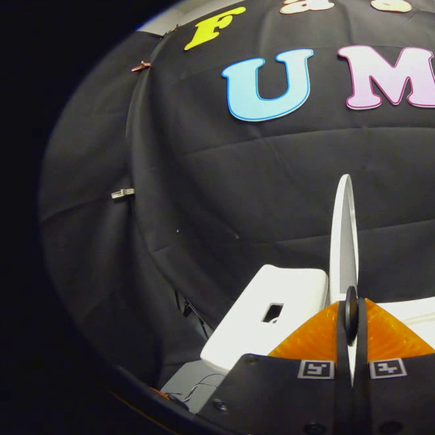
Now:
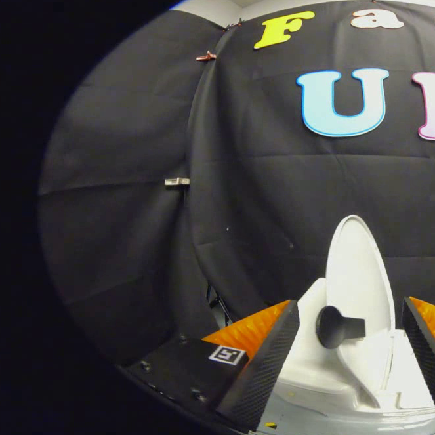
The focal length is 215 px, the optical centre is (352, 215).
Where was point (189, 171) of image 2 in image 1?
[133, 181]
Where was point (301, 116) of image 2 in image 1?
[227, 106]
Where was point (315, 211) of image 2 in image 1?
[253, 198]
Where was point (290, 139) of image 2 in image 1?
[220, 131]
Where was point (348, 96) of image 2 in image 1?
[272, 79]
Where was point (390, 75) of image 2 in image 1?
[315, 53]
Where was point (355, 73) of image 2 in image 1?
[279, 56]
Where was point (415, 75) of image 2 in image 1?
[341, 50]
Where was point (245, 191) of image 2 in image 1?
[185, 190]
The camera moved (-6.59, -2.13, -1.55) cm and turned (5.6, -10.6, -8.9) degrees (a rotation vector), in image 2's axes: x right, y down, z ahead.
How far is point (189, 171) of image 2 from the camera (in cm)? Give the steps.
Same point in image 1: (133, 181)
Lens distortion: too large to triangulate
Depth by eye ≈ 67.1 cm
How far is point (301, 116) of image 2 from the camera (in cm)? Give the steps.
Same point in image 1: (227, 106)
Lens distortion: too large to triangulate
Depth by eye ≈ 65.6 cm
